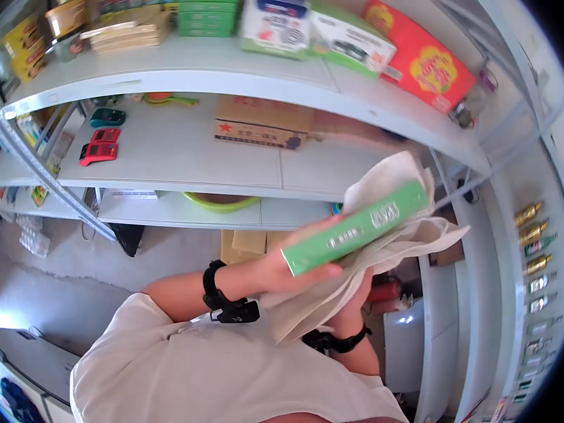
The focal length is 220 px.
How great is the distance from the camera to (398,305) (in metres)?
1.369

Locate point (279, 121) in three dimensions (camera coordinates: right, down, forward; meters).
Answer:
(-0.004, -0.299, 0.677)

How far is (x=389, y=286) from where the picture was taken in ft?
4.660

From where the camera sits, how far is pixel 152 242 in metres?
1.267

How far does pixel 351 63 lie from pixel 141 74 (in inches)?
19.09

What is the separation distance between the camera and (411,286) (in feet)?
5.412

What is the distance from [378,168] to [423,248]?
12.0 cm

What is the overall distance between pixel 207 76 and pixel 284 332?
42.6 centimetres

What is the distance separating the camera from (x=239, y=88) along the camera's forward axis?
0.327 m

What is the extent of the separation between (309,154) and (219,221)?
59.2 cm

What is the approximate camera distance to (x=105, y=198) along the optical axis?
86.3cm

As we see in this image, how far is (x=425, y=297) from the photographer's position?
3.729 ft

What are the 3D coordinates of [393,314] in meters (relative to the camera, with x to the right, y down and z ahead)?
(0.937, 0.842, 1.476)

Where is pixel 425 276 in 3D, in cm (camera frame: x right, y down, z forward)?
(96.1, 43.1, 115.6)

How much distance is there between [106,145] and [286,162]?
0.696 meters

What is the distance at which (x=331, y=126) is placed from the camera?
2.916ft

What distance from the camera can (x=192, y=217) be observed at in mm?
1041
